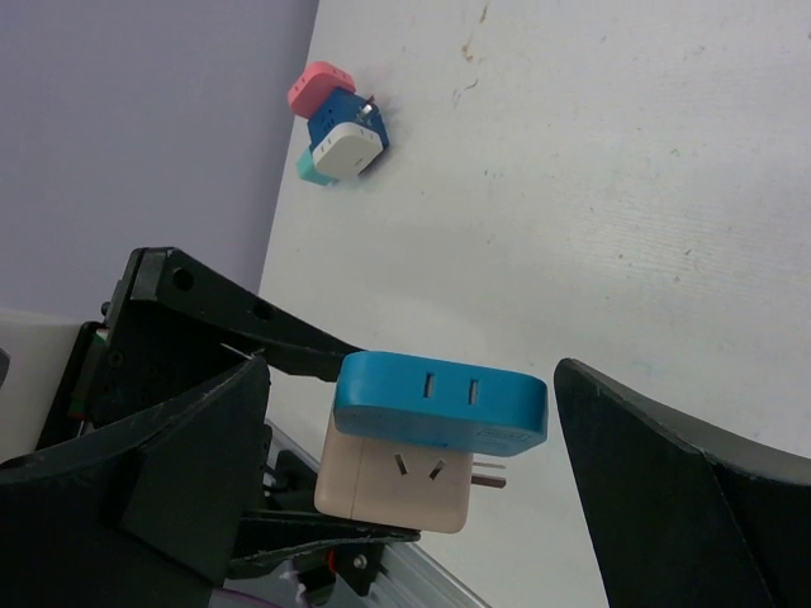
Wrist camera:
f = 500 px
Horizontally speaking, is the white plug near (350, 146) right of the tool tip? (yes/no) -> no
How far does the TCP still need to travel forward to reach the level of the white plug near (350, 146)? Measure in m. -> 0.369 metres
